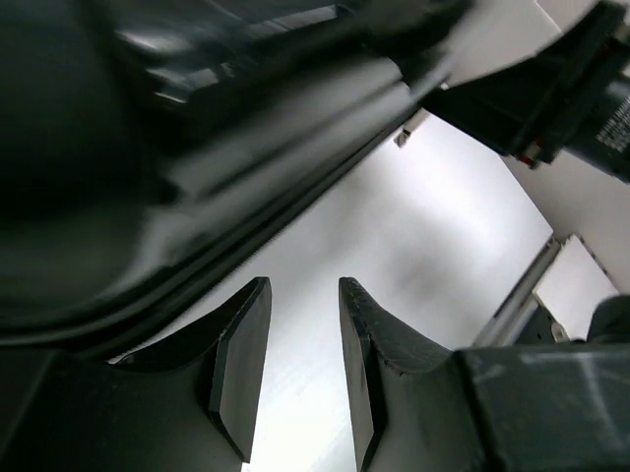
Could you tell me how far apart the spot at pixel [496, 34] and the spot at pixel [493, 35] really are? Around 0.2in.
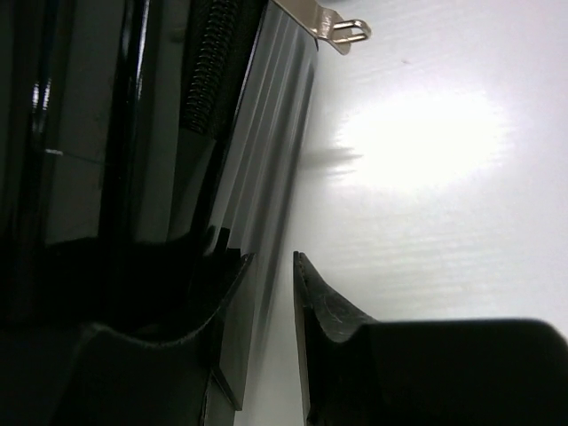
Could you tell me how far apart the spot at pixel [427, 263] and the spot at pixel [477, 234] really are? Around 1.2in.
